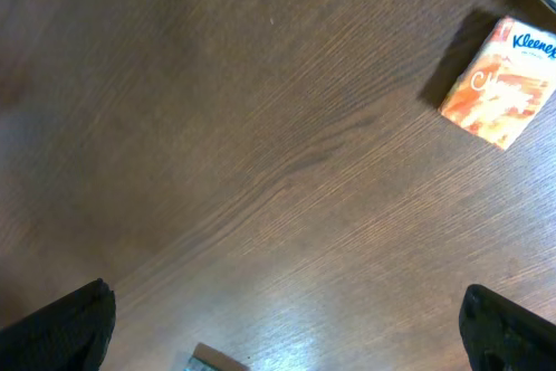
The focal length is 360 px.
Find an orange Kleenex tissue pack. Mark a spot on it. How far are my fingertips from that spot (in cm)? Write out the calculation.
Where the fingertips would meet: at (285, 302), depth ≈ 9.5 cm
Orange Kleenex tissue pack: at (524, 63), depth ≈ 23.3 cm
Forward = object depth - fingertip depth = 23.3 - 9.5 = 13.8 cm
Right of the fingertips ≈ 15.5 cm
Down from the fingertips ≈ -10.3 cm
Distance = √(forward² + right² + down²) = √(13.8² + 15.5² + (-10.3)²) = 23.2 cm
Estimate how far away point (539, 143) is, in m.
0.271
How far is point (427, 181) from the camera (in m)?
0.303
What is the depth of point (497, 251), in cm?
30.7
